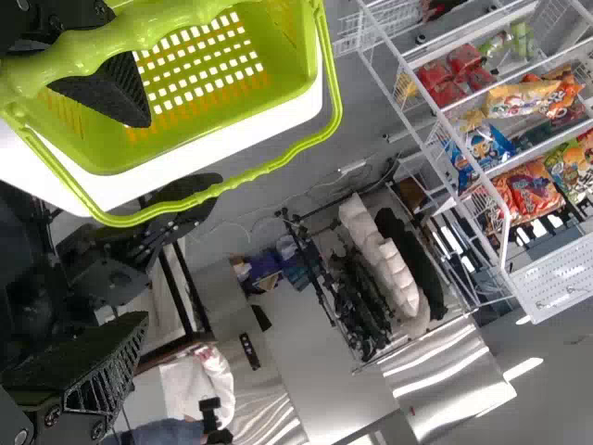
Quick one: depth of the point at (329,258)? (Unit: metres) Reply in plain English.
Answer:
Around 3.25m.
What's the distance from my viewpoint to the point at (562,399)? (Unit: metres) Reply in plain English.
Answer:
3.53m or so.
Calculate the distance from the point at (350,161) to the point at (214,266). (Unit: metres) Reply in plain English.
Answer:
Estimated: 1.79m.
